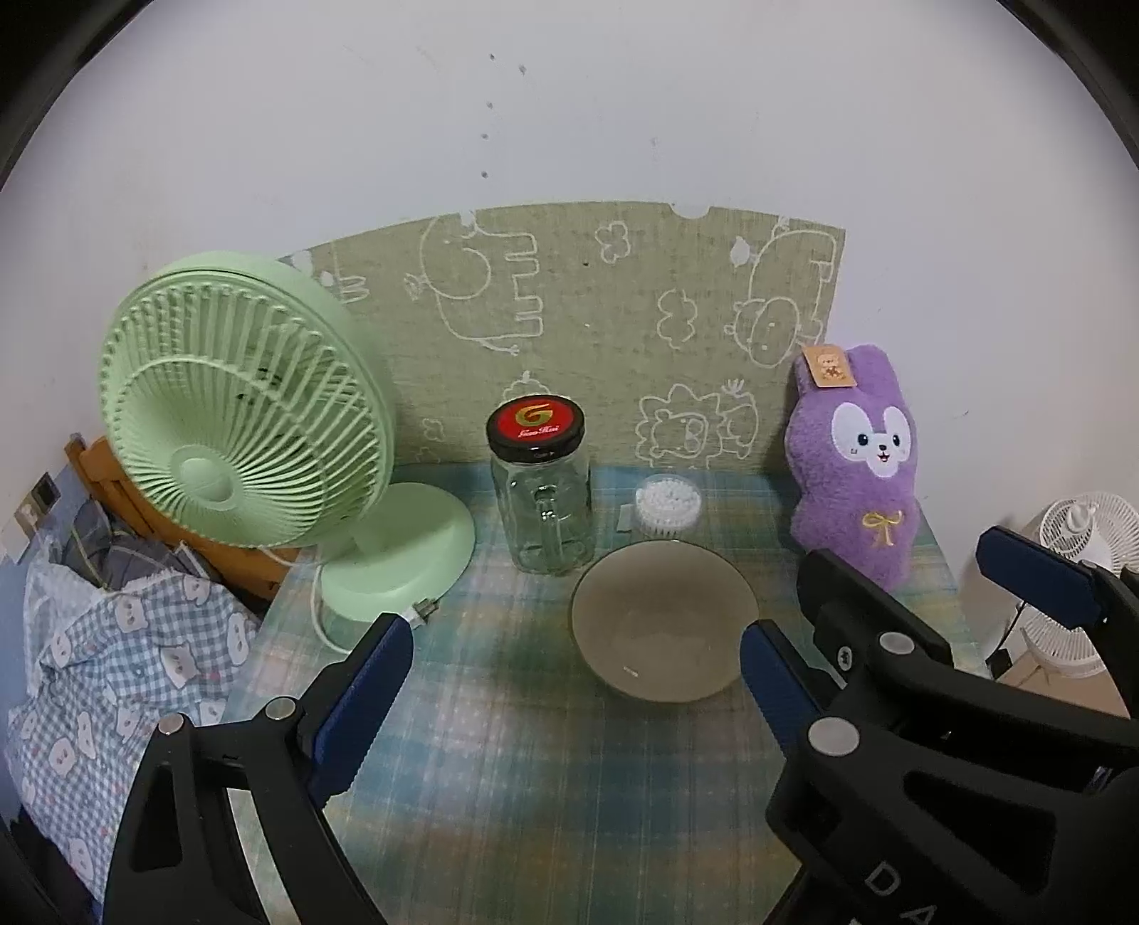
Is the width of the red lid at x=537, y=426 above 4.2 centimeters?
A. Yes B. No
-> A. Yes
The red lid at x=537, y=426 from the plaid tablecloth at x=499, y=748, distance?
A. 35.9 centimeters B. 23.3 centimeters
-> B. 23.3 centimeters
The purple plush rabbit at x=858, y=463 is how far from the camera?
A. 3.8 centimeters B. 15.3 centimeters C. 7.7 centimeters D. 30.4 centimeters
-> D. 30.4 centimeters
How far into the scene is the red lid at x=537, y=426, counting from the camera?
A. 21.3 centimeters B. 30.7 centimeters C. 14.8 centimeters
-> B. 30.7 centimeters
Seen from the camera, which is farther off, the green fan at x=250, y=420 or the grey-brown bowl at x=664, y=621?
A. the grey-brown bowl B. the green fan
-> A. the grey-brown bowl
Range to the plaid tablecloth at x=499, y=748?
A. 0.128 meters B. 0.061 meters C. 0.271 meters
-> C. 0.271 meters
